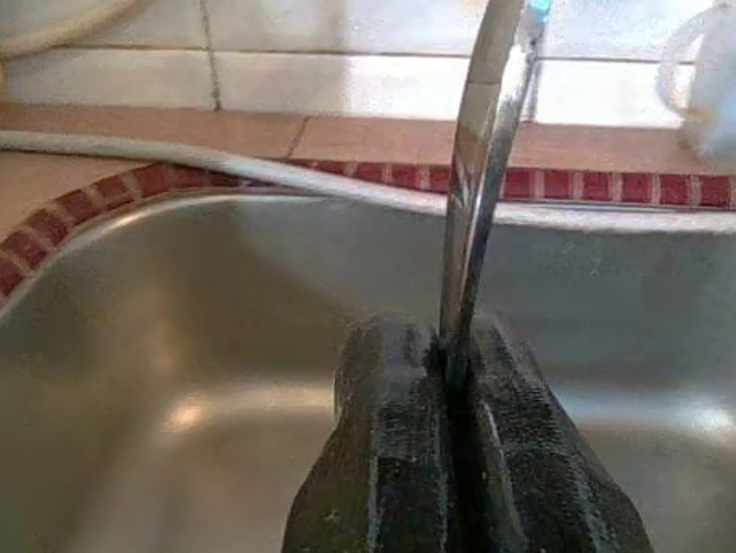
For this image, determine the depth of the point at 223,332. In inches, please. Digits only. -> 14.5
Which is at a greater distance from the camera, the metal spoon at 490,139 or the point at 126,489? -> point at 126,489
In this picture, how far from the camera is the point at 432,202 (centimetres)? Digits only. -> 31.9
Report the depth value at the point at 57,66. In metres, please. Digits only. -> 0.399
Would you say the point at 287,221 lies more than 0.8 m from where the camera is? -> nope
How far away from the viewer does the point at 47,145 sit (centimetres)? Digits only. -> 35.6
